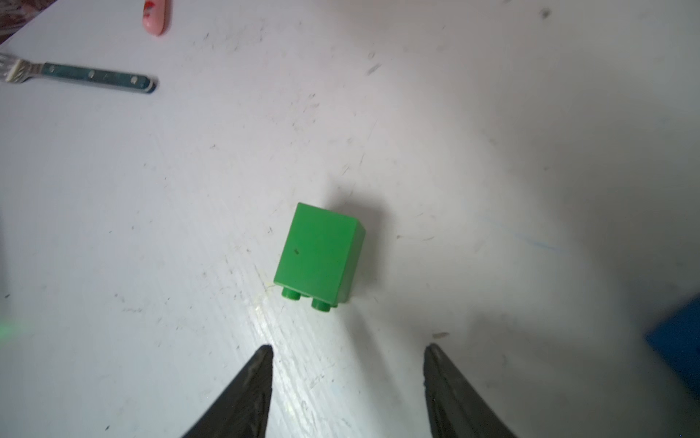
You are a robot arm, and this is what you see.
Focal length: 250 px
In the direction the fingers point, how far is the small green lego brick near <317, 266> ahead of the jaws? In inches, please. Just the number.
1.2
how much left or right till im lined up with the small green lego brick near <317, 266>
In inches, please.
left by 0.6
